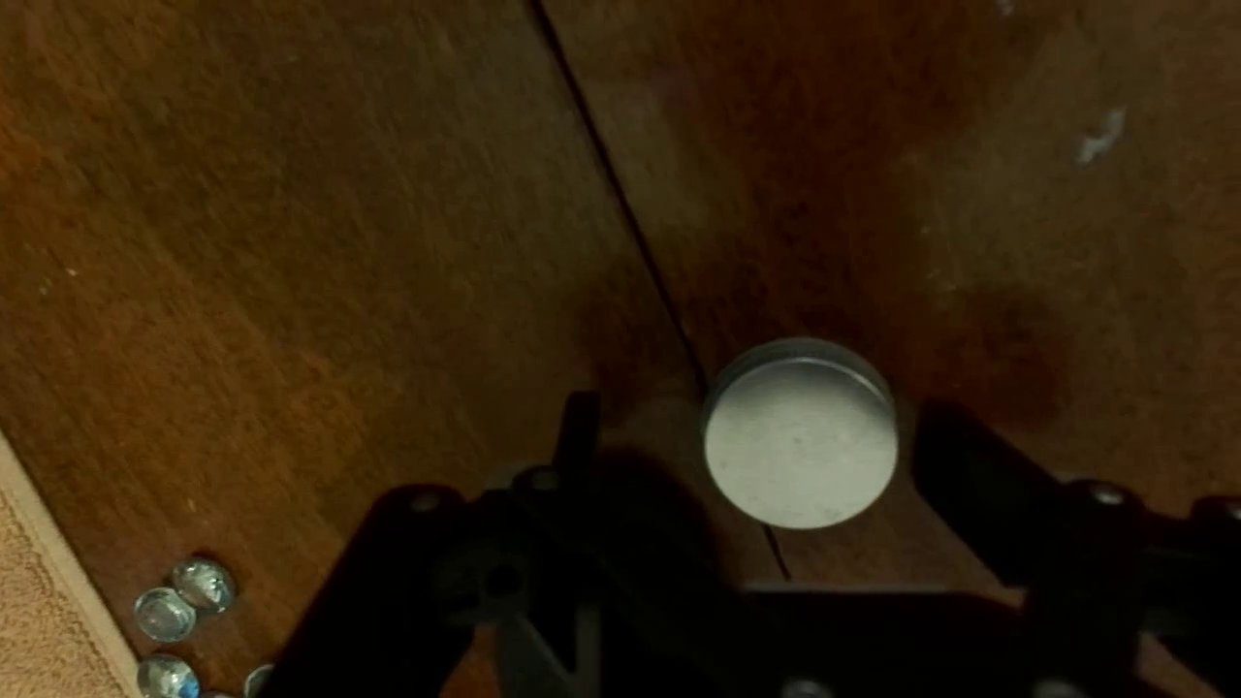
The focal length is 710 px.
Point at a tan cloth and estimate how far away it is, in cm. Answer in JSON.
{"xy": [49, 582], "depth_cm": 22.2}
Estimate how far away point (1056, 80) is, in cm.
13.4
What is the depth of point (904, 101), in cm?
13.9
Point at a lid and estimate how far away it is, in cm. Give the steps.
Location: (801, 442)
Endpoints: (702, 433), (898, 433)
Size in pixels = 898 - 702 = 196 px
Real size ~ 4.1 cm
Depth = focal length * real size / size in pixels = 710 * 4.1 / 196 = 14.9 cm
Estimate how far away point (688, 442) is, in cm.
17.3
